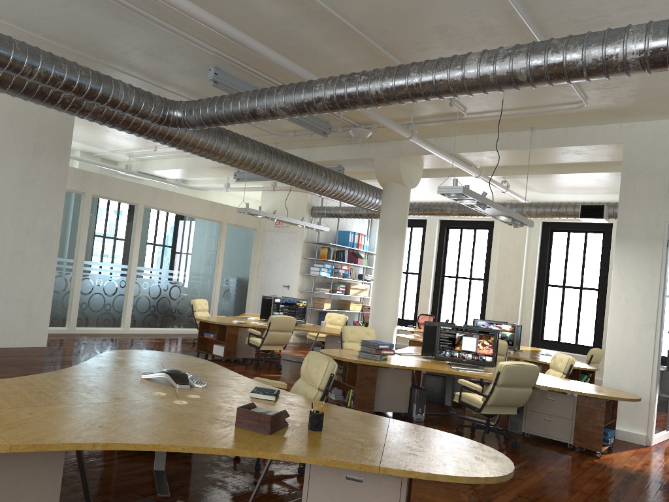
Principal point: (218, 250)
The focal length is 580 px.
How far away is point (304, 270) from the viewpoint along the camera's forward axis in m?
15.9

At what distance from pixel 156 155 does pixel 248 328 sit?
555 cm

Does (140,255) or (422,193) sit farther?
(422,193)

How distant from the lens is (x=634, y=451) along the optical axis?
7.33 meters

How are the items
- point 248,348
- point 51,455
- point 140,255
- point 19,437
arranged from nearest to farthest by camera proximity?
1. point 19,437
2. point 51,455
3. point 248,348
4. point 140,255

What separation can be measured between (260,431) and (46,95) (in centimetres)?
471

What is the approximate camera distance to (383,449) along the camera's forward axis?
3351 millimetres

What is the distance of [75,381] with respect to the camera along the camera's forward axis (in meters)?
4.23

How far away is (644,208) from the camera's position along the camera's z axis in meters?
8.03

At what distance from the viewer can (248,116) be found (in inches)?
253

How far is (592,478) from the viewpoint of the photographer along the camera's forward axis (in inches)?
233

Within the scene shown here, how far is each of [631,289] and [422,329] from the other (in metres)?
7.79

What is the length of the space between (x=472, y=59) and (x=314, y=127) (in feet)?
16.5

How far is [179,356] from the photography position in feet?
19.7

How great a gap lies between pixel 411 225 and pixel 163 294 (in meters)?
8.36

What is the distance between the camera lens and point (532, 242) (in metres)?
15.3

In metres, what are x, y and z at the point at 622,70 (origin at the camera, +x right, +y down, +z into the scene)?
(2.86, -1.27, 4.10)

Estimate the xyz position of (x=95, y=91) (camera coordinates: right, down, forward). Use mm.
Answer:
(-1345, -1739, 6332)

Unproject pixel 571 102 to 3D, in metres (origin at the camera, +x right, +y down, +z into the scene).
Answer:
(4.72, -1.98, 7.75)

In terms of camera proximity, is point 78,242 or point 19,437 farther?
point 78,242

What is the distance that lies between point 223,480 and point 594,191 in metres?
12.4

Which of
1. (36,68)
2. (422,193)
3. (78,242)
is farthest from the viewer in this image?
(422,193)

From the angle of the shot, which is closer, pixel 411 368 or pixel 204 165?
pixel 411 368
